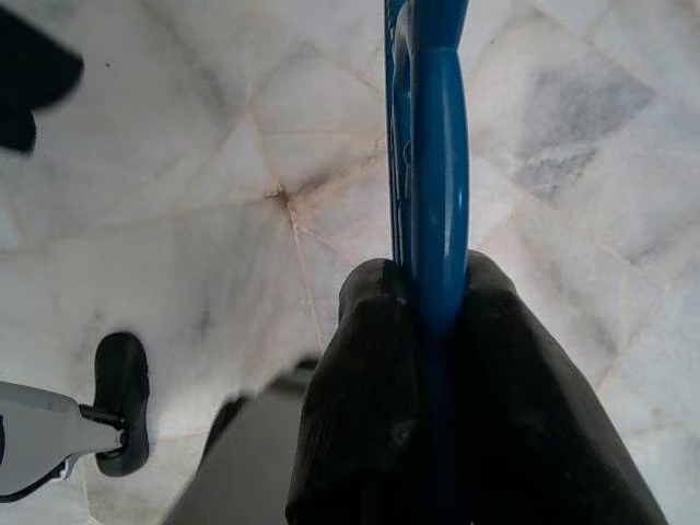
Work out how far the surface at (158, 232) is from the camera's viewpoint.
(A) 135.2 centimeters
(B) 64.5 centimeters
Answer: (B)
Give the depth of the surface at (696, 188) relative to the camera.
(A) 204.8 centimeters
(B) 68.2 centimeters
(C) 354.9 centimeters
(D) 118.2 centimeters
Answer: (B)
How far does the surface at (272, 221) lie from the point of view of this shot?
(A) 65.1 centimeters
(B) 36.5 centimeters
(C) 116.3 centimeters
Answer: (A)
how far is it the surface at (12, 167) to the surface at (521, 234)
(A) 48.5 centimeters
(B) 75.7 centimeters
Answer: (B)
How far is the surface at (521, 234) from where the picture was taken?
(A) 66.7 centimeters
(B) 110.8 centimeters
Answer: (A)
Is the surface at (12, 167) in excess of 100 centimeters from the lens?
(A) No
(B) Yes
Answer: (A)
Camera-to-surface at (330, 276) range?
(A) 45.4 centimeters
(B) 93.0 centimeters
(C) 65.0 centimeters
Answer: (C)
